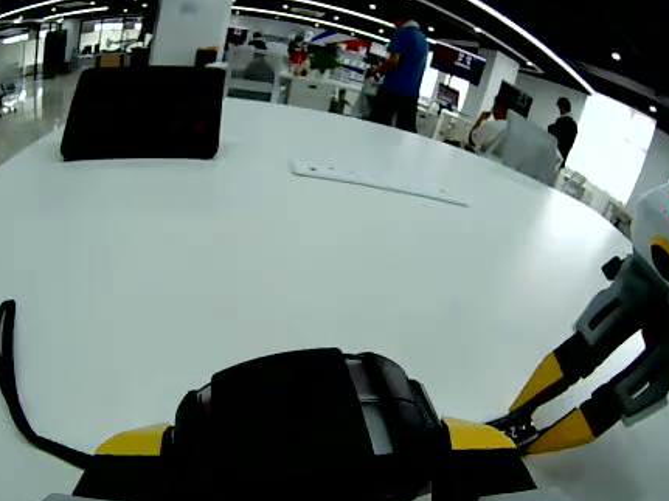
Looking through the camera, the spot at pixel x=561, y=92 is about 493.5cm away.
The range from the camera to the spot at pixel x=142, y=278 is 20.0cm.
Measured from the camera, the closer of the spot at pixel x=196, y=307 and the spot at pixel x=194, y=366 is the spot at pixel x=194, y=366.
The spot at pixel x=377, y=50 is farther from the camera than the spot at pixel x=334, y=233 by 531.5cm.
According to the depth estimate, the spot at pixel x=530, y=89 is 557.0cm from the camera.
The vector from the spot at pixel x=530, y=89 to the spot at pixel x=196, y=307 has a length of 774.0cm.
